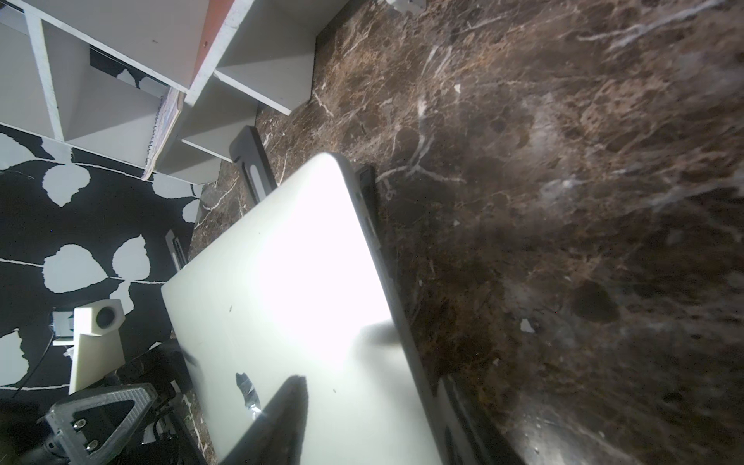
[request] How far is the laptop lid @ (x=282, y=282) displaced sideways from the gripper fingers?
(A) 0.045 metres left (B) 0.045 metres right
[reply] A
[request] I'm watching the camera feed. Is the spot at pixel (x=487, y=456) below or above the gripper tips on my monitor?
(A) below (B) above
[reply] A
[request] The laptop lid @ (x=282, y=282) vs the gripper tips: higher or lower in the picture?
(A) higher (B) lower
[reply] A
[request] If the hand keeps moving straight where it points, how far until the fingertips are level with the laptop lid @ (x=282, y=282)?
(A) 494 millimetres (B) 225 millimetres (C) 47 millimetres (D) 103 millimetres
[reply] C
